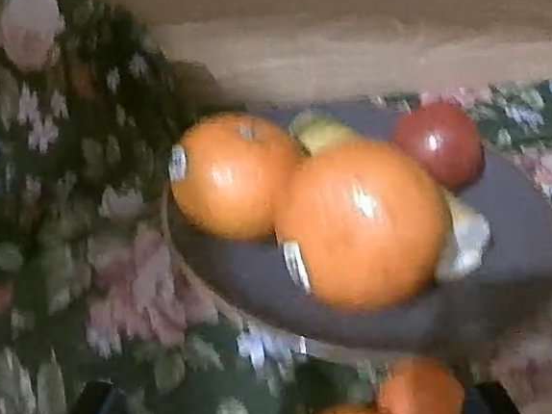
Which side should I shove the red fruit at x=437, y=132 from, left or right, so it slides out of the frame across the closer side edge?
left
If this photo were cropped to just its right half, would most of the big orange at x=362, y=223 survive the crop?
yes
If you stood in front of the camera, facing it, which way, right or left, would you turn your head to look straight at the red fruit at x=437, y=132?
left
